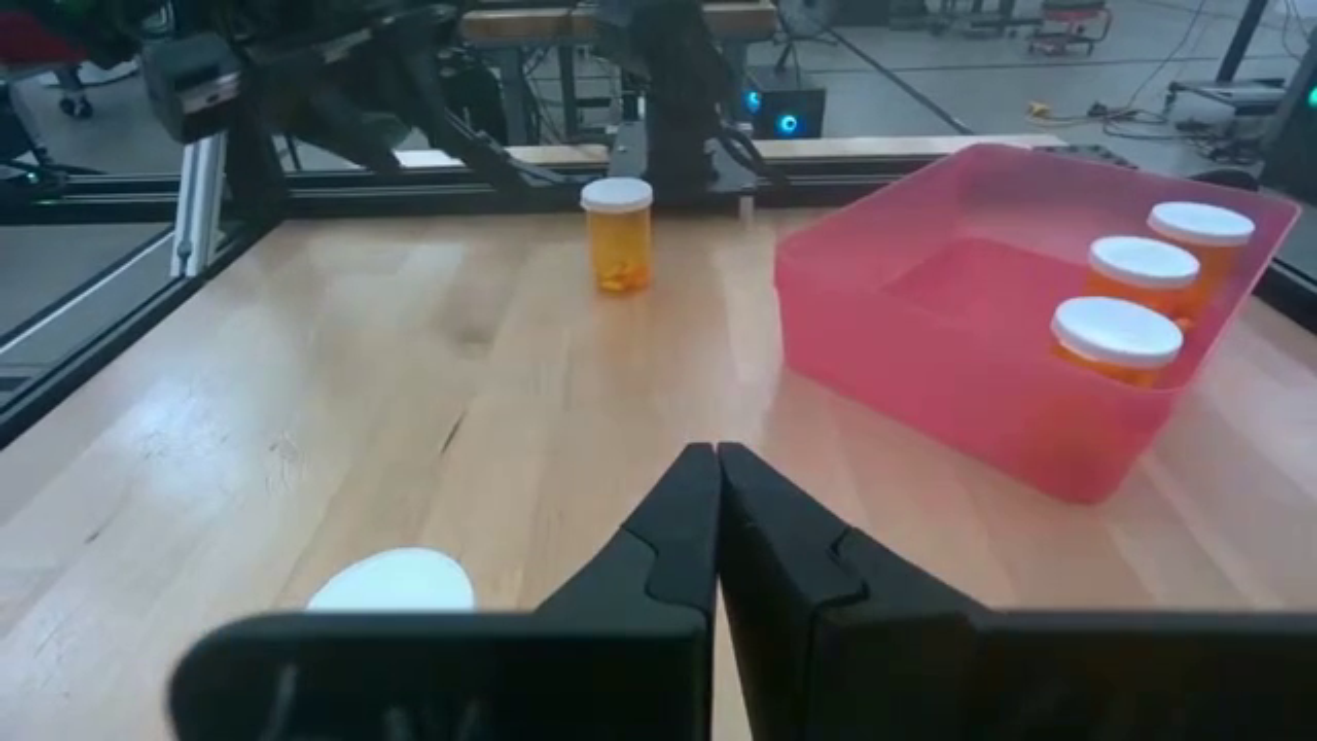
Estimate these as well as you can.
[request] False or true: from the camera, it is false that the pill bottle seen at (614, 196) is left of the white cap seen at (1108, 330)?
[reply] false
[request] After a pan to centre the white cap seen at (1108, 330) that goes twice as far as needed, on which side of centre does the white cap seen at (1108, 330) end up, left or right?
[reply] left
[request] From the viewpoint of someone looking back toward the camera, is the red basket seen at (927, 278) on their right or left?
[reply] left
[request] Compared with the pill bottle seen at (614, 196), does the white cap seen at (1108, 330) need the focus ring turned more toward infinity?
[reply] no
